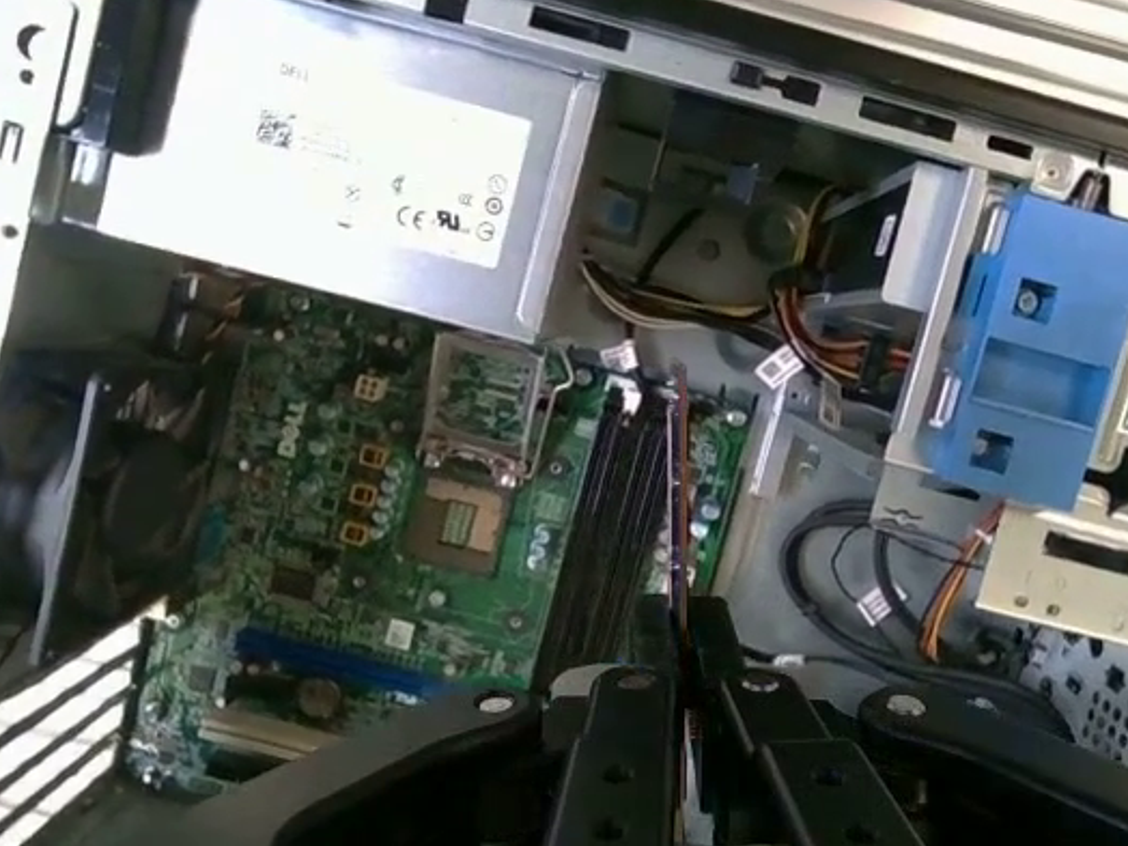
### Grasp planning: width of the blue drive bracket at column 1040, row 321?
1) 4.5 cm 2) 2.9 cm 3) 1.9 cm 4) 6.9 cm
1

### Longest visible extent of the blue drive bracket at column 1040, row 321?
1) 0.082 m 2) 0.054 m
1

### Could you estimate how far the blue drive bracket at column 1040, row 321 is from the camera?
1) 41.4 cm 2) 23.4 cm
2

